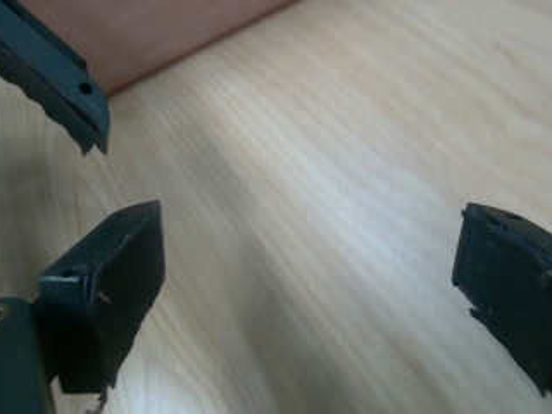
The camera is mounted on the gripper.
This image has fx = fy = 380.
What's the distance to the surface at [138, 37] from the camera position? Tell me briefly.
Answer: Estimated at 209 mm.
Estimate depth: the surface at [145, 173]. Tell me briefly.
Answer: The depth is 189 mm.
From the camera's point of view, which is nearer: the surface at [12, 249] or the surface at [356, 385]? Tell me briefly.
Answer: The surface at [356, 385], I think.
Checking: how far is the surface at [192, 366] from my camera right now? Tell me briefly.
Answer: It's 135 mm away.
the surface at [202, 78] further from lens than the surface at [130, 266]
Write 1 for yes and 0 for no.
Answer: 1
